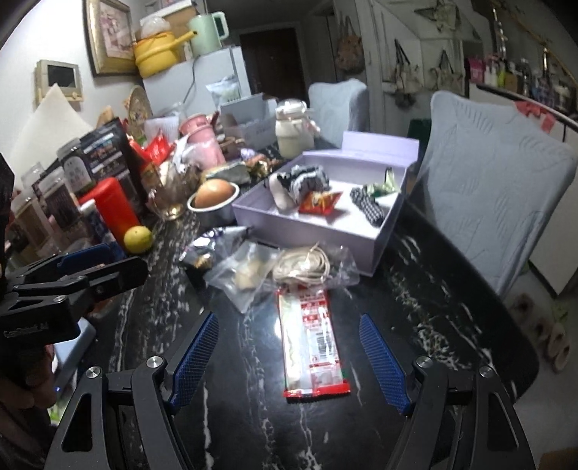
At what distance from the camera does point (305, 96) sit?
3460mm

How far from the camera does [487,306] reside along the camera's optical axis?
0.654 feet

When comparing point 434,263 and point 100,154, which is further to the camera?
point 100,154

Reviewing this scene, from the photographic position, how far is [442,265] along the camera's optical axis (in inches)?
10.46

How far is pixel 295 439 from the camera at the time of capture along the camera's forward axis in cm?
14.4

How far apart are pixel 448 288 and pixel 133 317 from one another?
17.23 inches

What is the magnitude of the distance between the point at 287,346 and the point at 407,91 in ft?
7.410

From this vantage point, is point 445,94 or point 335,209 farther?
point 445,94

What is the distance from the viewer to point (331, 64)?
8.379ft

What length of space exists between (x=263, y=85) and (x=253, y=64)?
434 millimetres

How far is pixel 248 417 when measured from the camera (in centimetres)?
16.5

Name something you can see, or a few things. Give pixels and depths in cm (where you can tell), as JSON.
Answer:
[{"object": "long red-and-white packet", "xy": [312, 337], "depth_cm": 21.6}, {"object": "open lilac box", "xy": [309, 228], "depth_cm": 28.9}, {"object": "black-and-white plush", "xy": [301, 183], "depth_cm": 37.4}, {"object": "clear zip bag", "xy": [248, 276]}]

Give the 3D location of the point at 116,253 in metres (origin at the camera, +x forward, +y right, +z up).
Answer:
(0.363, -0.335, -0.030)

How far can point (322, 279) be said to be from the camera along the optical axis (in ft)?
0.798

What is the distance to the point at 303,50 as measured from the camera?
2951mm

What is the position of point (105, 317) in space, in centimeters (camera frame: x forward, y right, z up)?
(28.0, -30.3, -13.0)

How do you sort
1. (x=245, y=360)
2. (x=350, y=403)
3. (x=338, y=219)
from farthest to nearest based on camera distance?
(x=338, y=219) → (x=245, y=360) → (x=350, y=403)

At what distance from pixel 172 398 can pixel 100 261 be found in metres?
0.181
